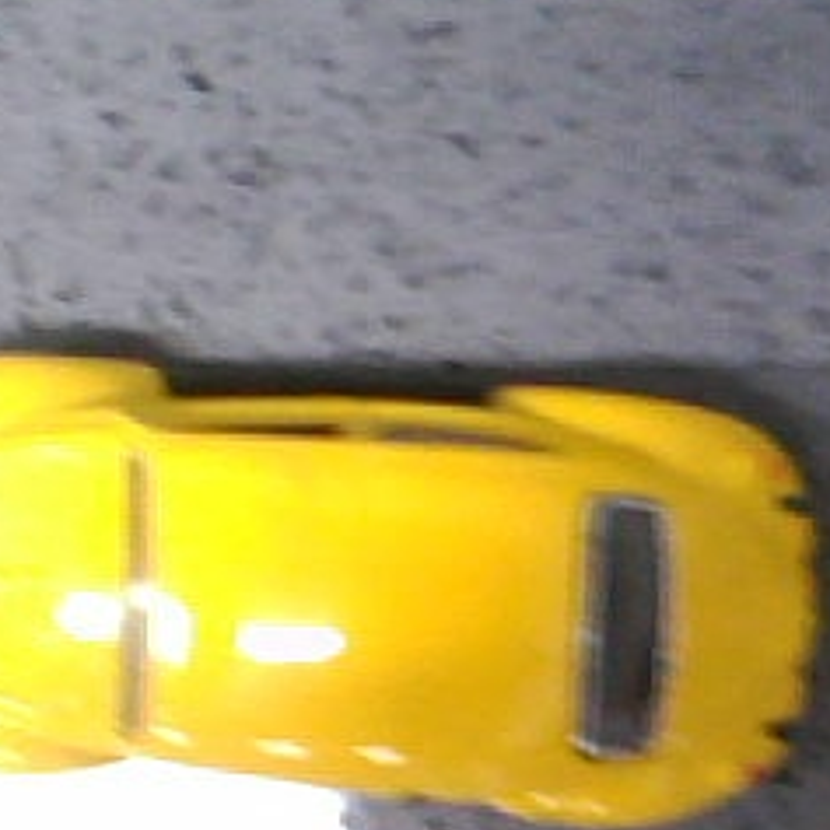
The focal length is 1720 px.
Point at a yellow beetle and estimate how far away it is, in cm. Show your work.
Location: (534, 600)
Opposite edges: (324, 782), (362, 398)
Size in pixels = sqrt((362 - 324)**2 + (782 - 398)**2) = 386 px
True size ~ 4.0 cm
Depth = focal length * true size / size in pixels = 1720 * 4.0 / 386 = 17.8 cm
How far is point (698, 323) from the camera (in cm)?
19.9
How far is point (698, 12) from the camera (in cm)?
19.7
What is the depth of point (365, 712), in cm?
17.3
